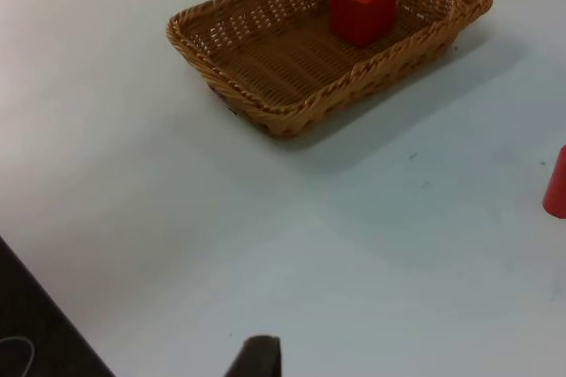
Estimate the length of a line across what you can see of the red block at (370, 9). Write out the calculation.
Actual size ≈ 6.7 cm
Opposite edges: (329, 9), (395, 9)
Apparent size = 395 - 329 = 66 px
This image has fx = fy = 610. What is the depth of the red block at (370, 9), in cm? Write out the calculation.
Depth = focal length × actual size / apparent size = 610 × 6.7 / 66 = 61.9 cm
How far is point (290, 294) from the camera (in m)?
0.45
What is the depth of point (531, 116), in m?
0.57
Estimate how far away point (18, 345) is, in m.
1.21
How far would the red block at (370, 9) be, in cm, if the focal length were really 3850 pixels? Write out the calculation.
Depth = focal length × actual size / apparent size = 3850 × 6.7 / 66 = 390.8 cm
